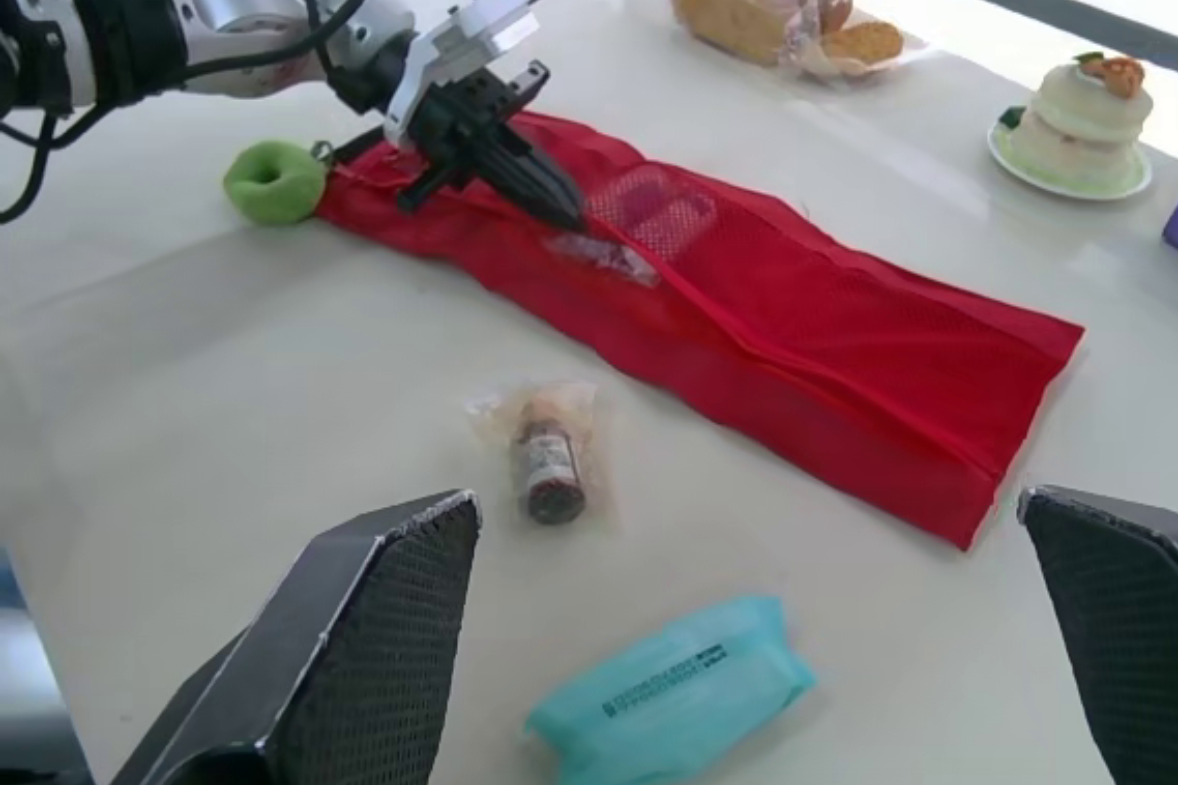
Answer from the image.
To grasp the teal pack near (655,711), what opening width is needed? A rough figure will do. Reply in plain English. About 49 millimeters across.
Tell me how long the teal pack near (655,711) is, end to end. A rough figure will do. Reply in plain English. It comes to about 93 millimeters.
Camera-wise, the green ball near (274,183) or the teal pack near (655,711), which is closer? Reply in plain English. the teal pack
